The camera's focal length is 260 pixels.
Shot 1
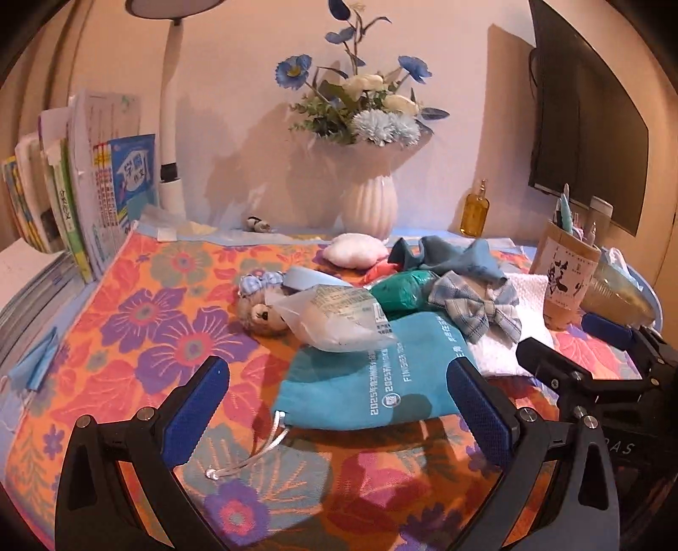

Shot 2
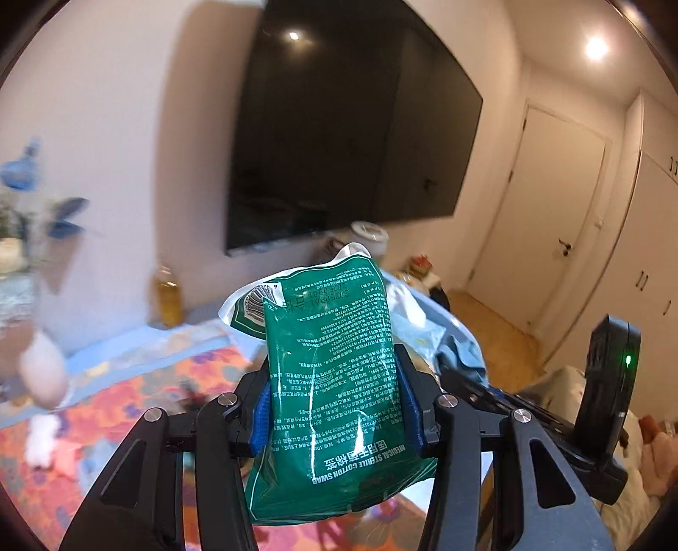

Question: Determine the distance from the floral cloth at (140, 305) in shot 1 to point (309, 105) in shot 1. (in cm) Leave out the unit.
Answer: 37.4

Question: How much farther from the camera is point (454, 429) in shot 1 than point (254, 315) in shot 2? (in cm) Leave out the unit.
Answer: 2.5

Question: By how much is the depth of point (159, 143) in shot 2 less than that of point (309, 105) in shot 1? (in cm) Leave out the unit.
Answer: 7.3

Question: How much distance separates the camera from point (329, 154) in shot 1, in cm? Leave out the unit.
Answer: 44.2

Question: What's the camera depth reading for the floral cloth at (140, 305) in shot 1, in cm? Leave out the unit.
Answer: 23.9

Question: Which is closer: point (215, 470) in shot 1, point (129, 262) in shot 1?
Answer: point (215, 470) in shot 1

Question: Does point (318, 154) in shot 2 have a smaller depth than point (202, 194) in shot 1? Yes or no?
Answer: Yes

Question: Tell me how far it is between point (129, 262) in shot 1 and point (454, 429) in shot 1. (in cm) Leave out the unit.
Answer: 42.4

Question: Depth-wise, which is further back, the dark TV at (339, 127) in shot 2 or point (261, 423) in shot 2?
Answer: dark TV at (339, 127) in shot 2

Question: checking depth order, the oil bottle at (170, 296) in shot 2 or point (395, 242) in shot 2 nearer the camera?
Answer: oil bottle at (170, 296) in shot 2

